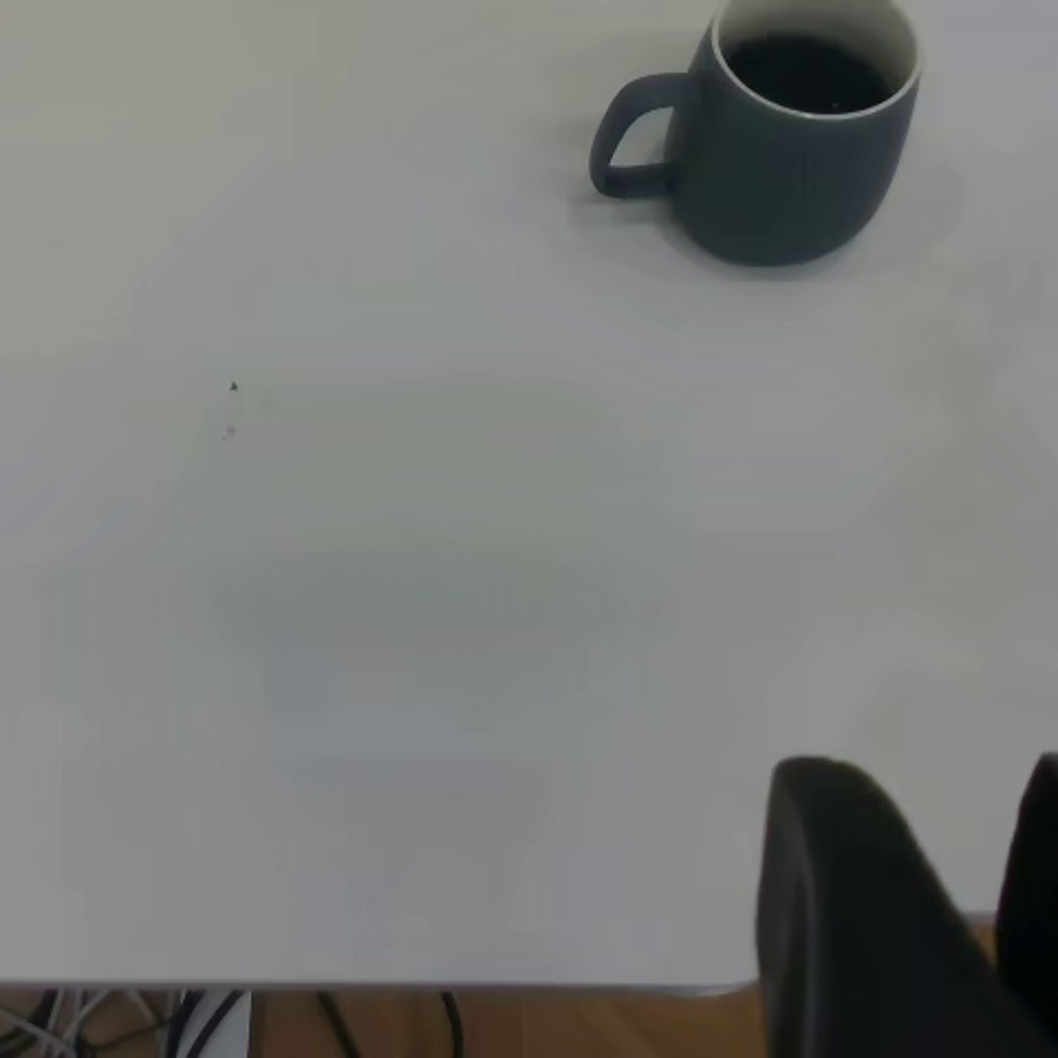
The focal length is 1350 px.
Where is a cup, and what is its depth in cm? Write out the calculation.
Position in the image: (801, 144)
Endpoints: (596, 133), (907, 133)
Span in pixels = 907 - 596 = 311 px
True span ≈ 11.9 cm
Depth = focal length · true span / span in pixels = 1350 · 11.9 / 311 = 51.7 cm
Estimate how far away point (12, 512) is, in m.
0.522
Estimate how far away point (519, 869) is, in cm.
46.1
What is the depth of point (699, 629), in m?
0.499
